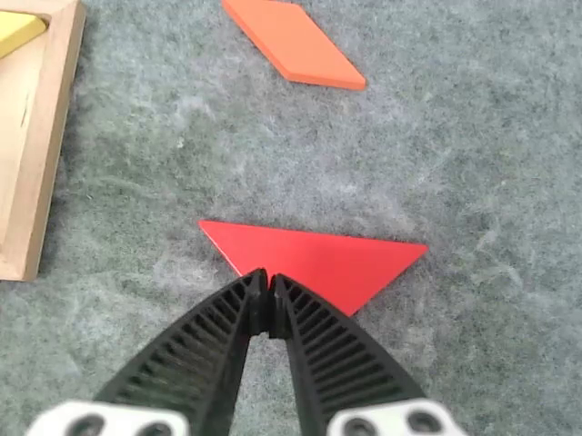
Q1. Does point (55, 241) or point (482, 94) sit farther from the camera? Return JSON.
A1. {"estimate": "point (482, 94)"}

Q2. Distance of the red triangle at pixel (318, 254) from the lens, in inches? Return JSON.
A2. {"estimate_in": 6.6}

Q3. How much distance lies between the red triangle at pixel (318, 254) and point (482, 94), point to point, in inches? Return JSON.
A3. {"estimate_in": 4.3}

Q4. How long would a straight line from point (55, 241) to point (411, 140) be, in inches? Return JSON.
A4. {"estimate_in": 6.2}

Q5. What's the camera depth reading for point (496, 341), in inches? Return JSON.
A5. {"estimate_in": 6.8}

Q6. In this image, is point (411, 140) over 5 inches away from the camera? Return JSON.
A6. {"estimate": true}

